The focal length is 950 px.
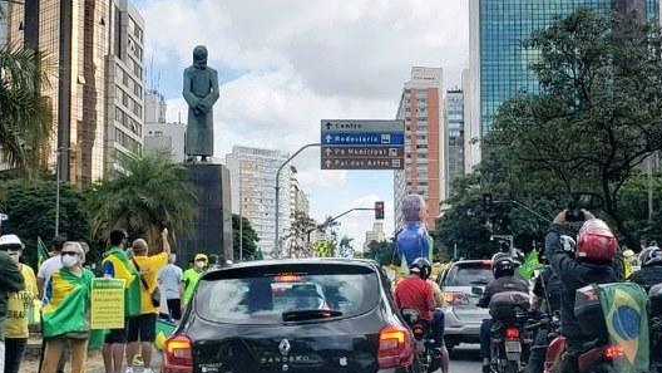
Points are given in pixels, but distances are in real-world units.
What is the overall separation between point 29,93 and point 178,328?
958cm

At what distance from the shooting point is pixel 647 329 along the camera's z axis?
6.19 meters

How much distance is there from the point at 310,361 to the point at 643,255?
5.76m

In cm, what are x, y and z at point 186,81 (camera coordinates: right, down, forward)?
(-441, -321, 2922)

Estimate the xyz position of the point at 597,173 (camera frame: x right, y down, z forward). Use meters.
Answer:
(10.21, -0.48, 36.11)

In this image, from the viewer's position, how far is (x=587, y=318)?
6299mm

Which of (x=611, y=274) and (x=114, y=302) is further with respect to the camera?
(x=114, y=302)

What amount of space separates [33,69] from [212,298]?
31.7 feet

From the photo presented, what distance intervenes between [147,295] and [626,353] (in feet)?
26.5

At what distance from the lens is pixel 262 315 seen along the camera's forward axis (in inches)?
243

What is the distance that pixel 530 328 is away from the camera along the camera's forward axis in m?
10.8

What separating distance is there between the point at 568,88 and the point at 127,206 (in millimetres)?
23434

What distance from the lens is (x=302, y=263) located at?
6523 mm

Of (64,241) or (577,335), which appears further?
(64,241)

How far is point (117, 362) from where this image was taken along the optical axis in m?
12.3

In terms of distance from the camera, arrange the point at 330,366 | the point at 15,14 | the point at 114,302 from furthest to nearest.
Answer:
the point at 15,14 > the point at 114,302 > the point at 330,366

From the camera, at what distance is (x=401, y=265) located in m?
18.2

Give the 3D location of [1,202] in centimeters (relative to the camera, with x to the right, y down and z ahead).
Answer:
(-550, 27, 1613)

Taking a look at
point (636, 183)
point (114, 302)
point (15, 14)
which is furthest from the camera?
point (636, 183)

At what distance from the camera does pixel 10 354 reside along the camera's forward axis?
8296 millimetres

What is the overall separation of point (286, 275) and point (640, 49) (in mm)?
28714

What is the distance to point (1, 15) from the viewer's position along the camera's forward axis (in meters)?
15.0

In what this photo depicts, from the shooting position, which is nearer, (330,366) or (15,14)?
(330,366)
